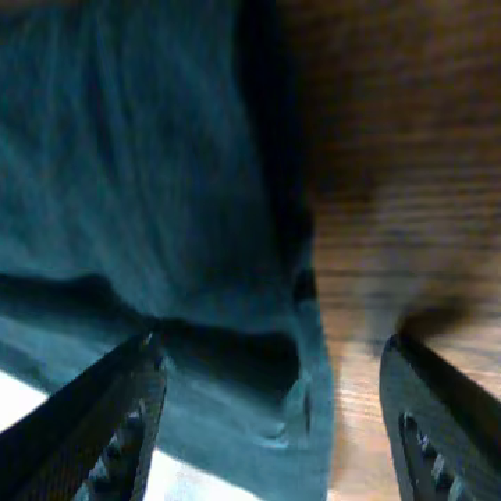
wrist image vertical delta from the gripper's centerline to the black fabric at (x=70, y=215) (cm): 3.7 up
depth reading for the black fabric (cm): 9.7
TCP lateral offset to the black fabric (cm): 4.3 to the left
